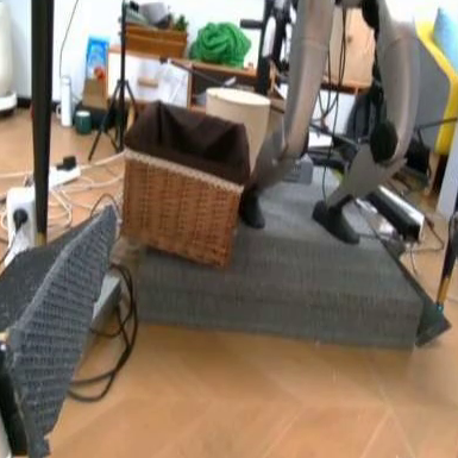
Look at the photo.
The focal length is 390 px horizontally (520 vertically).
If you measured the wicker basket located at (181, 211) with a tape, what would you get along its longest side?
28.8 cm

